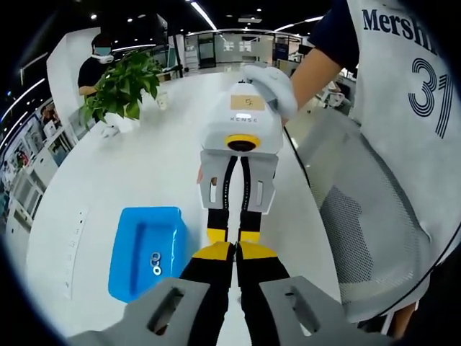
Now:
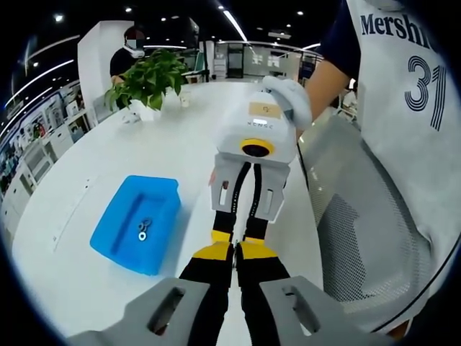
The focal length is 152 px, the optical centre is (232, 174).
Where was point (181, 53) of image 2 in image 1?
[151, 51]
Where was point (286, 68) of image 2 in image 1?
[259, 51]
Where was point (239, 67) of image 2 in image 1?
[211, 56]
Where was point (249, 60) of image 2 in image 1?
[220, 48]
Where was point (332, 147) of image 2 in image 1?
[329, 140]
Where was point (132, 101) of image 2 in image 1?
[107, 114]
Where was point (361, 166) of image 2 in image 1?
[360, 160]
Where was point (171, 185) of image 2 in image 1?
[172, 213]
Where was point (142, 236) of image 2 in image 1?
[157, 270]
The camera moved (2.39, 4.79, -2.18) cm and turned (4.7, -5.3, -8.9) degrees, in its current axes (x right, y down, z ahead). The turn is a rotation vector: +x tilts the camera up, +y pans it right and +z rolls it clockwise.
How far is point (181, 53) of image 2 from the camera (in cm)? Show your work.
Same point in image 1: (151, 51)
Lens distortion: too large to triangulate
Depth ≈ 449.9 cm
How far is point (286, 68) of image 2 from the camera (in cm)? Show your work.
Same point in image 1: (259, 51)
Lens distortion: too large to triangulate
Depth ≈ 490.3 cm
